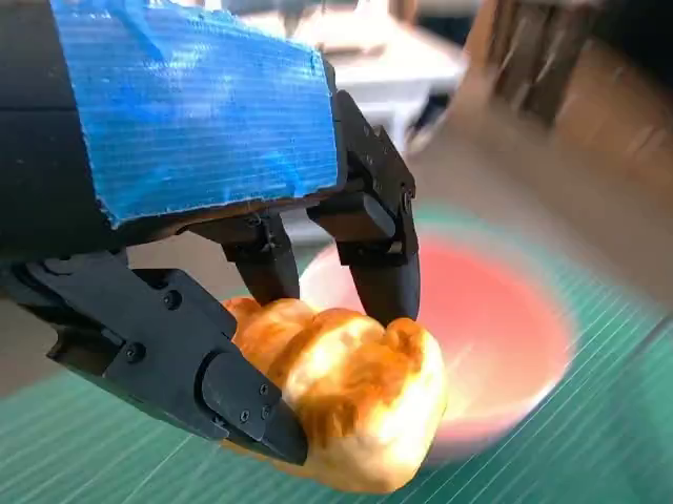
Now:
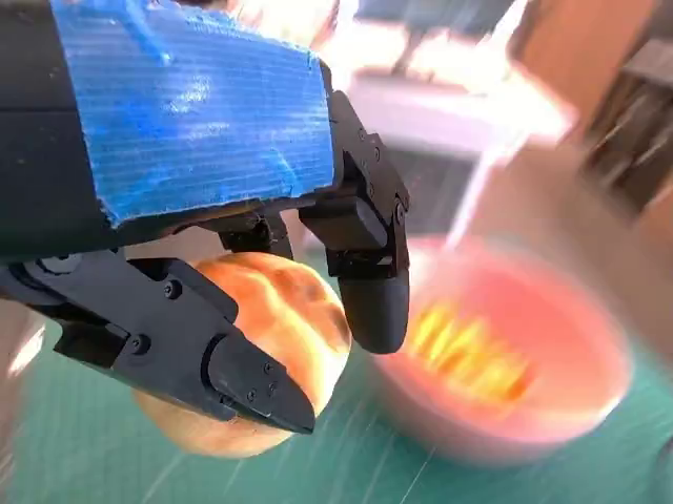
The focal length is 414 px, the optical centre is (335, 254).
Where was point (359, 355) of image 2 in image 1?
hidden
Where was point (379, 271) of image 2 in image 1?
moved
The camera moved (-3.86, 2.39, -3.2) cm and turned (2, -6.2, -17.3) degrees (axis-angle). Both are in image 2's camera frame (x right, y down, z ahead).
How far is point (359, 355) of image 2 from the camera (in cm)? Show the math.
In image 1: hidden, so can't triangulate
Estimated depth ≈ 36.8 cm
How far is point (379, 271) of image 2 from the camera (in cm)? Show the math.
In image 1: it moved, so can't triangulate
Estimated depth ≈ 12.5 cm
